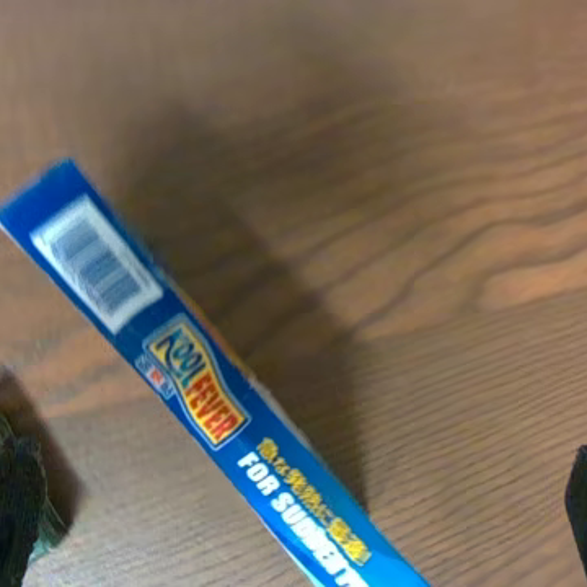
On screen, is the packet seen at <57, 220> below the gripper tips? no
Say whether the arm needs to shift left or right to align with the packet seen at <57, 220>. left
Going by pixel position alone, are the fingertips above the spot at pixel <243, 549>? yes
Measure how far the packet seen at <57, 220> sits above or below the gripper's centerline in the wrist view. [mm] up: 29
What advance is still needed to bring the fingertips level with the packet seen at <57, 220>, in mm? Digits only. 65
